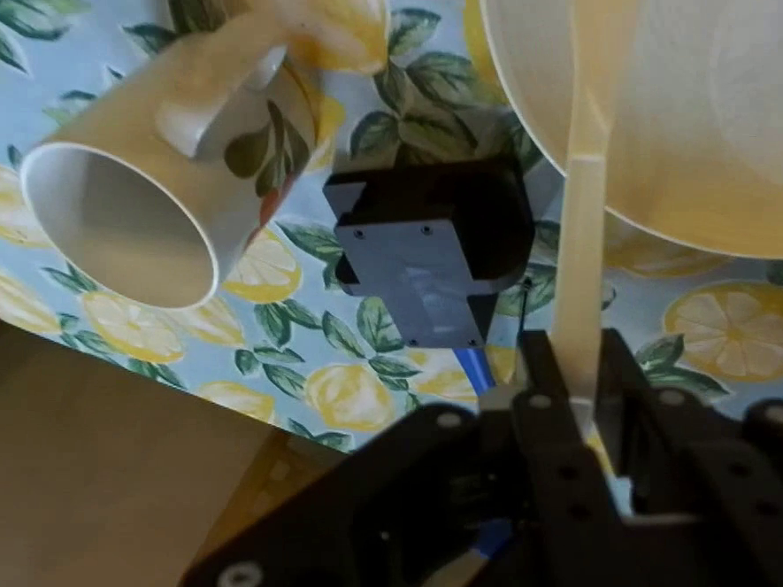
(1) What is the length of the cup located at (139, 220) at its widest or tallest, whichever is longer (centimetres)? Roughly is fine.
Solution: About 13 centimeters.
